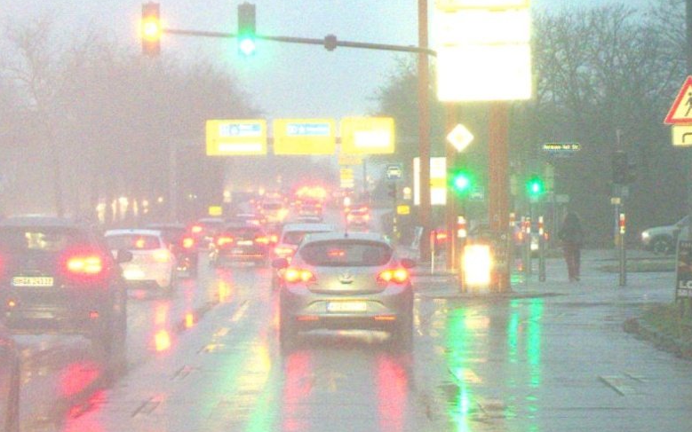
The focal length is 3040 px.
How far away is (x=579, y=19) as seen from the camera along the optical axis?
6510 centimetres

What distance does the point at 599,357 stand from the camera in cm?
6516

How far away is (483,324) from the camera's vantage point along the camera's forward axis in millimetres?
65339

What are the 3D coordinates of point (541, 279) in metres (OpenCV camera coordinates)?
(4.20, 1.37, 65.26)

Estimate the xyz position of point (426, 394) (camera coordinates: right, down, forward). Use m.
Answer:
(1.75, 3.82, 65.41)

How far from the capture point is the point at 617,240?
65.1 metres

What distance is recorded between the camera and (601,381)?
213 feet

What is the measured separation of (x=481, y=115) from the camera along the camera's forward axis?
214 ft

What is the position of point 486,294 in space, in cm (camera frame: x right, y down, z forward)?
(302, 169, 6534)

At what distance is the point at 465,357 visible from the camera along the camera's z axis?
6539 centimetres

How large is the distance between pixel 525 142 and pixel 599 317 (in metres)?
4.06

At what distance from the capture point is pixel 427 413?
65298 mm

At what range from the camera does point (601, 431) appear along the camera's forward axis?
65.0m
